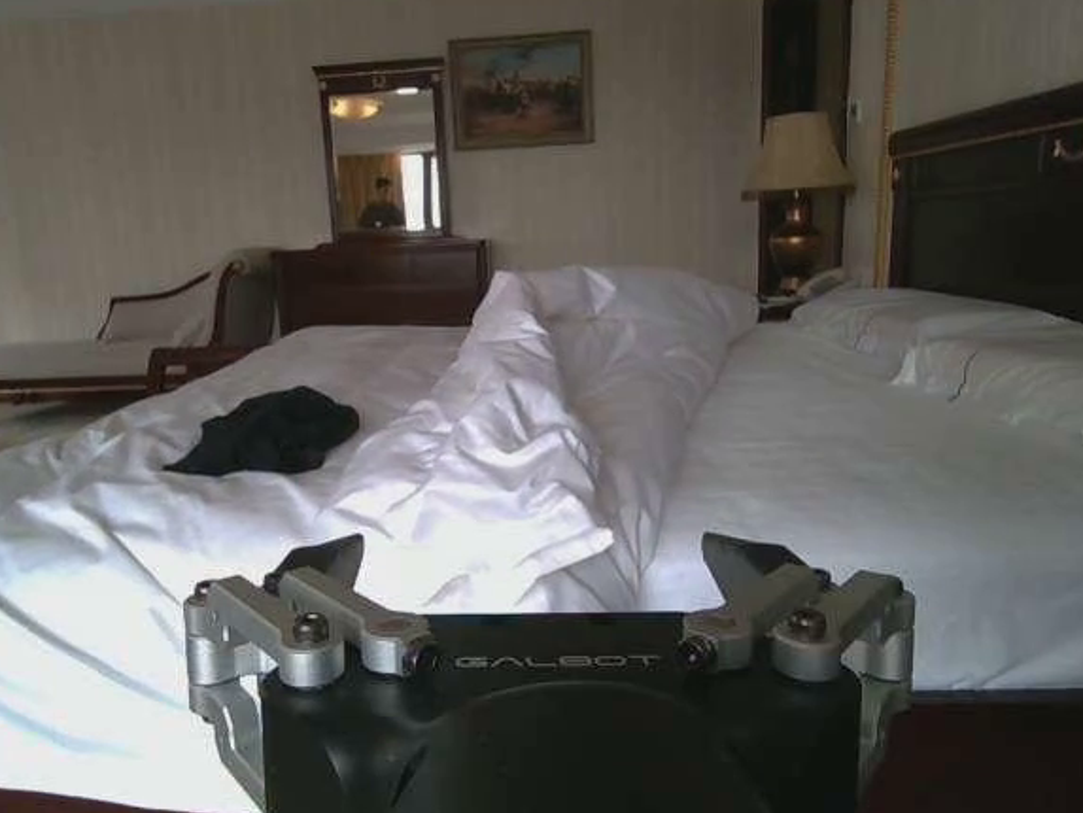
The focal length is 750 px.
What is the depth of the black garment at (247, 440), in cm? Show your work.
Physical size ≈ 27.8 cm
Edge pixels: (185, 455), (357, 416)
Apparent size = √((357 − 185)² + (455 − 416)²) = 176 px
Depth = focal length × physical size ÷ apparent size = 750 × 27.8 ÷ 176 = 118.5 cm
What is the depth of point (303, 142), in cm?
430.5
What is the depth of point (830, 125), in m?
3.131
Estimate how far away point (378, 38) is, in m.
4.171
